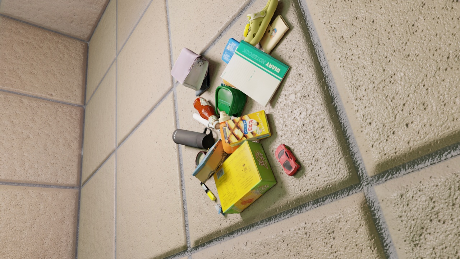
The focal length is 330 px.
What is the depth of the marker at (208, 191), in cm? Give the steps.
Edge pixels: (201, 182), (215, 200)
True span across the view ≈ 8.9 cm
Span in pixels = √((215 - 201)² + (200 - 182)²) = 23 px
Depth = focal length × true span / span in pixels = 330 × 8.9 / 23 = 127.7 cm
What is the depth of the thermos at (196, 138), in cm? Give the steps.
Edge pixels: (172, 140), (213, 137)
True span across the view ≈ 17.2 cm
Span in pixels = √((213 - 172)² + (140 - 137)²) = 41 px
Depth = focal length × true span / span in pixels = 330 × 17.2 / 41 = 138.4 cm
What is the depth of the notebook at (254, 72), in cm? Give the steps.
Edge pixels: (222, 55), (278, 87)
True span across the view ≈ 21.4 cm
Span in pixels = √((278 - 222)² + (87 - 55)²) = 64 px
Depth = focal length × true span / span in pixels = 330 × 21.4 / 64 = 110.3 cm
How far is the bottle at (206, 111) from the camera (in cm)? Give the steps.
Edge pixels: (197, 97), (219, 129)
True span across the view ≈ 15.2 cm
Span in pixels = √((219 - 197)² + (129 - 97)²) = 39 px
Depth = focal length × true span / span in pixels = 330 × 15.2 / 39 = 128.6 cm
